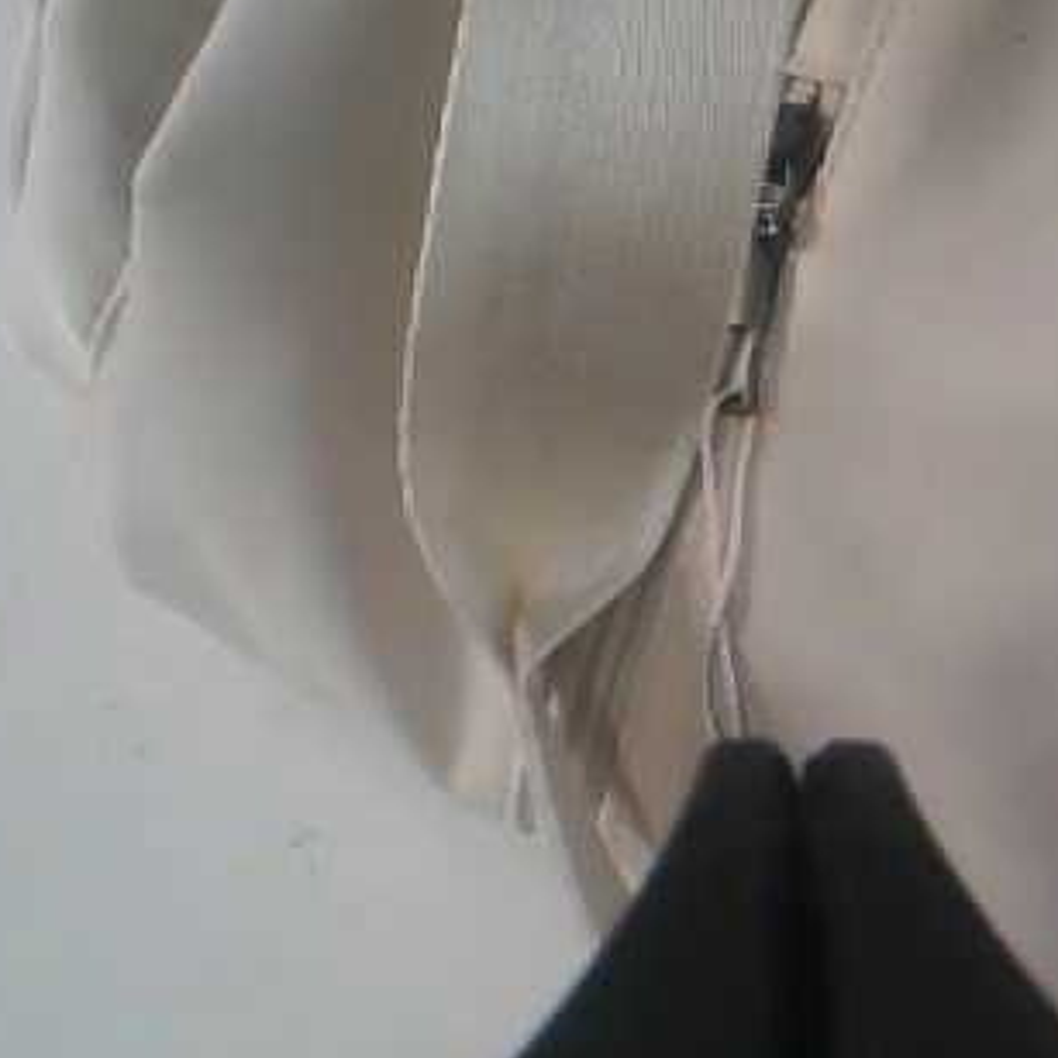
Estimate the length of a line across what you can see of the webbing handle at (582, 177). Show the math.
Actual size ≈ 3.7 cm
Edges: (438, 146), (752, 214)
Apparent size = √((752 - 438)² + (214 - 146)²) = 321 px
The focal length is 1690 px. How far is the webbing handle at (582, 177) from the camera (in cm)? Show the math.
Distance = focal length × actual size / apparent size = 1690 × 3.7 / 321 = 19.5 cm
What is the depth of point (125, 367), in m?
0.223
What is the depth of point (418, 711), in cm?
22.6
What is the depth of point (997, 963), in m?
0.087
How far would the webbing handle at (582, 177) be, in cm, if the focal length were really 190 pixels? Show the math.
Distance = focal length × actual size / apparent size = 190 × 3.7 / 321 = 2.2 cm
